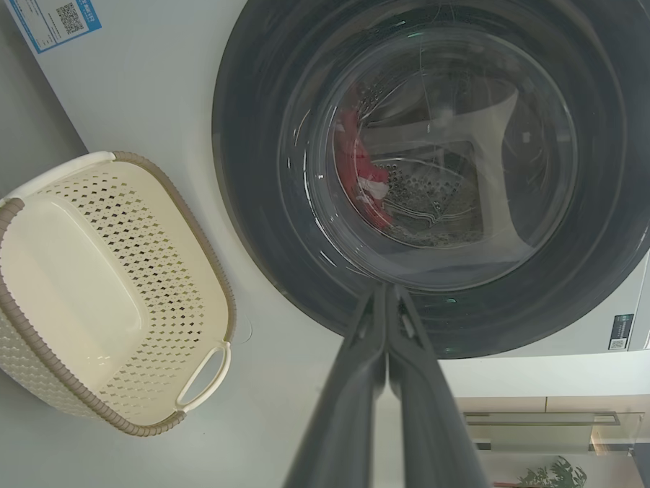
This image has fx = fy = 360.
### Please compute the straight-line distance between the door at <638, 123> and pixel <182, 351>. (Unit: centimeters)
51.6

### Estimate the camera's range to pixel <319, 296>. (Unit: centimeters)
43.0

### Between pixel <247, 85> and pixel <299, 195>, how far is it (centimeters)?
12.3

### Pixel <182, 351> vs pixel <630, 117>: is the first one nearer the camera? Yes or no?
No.

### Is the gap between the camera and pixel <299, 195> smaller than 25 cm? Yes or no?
No.

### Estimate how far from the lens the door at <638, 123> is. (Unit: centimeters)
25.0

